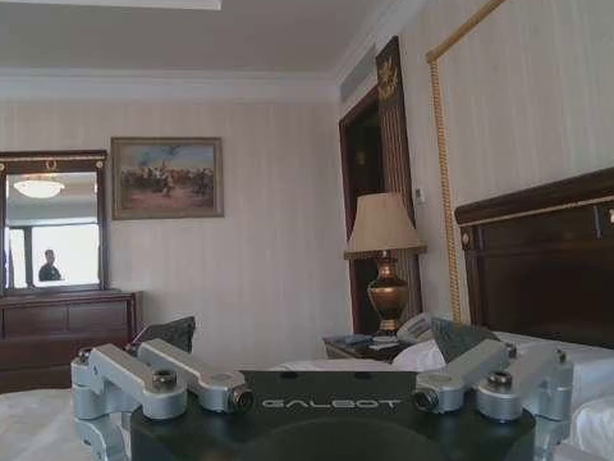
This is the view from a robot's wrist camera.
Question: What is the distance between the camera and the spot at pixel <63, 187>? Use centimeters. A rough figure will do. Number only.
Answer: 342

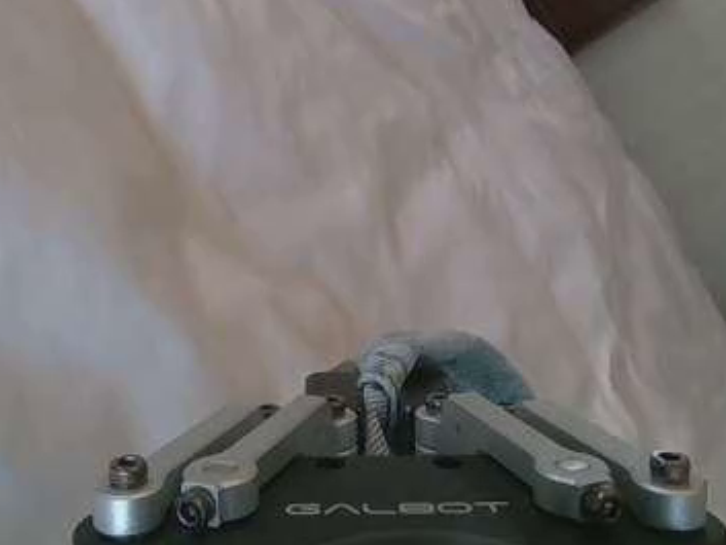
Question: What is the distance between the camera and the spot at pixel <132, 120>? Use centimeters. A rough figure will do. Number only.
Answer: 32

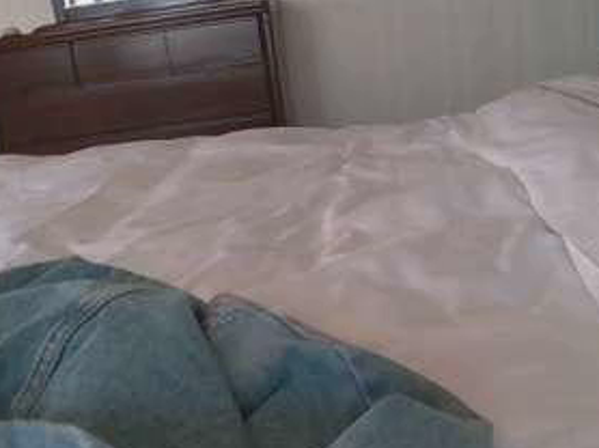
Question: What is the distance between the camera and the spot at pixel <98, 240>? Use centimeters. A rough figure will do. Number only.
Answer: 104

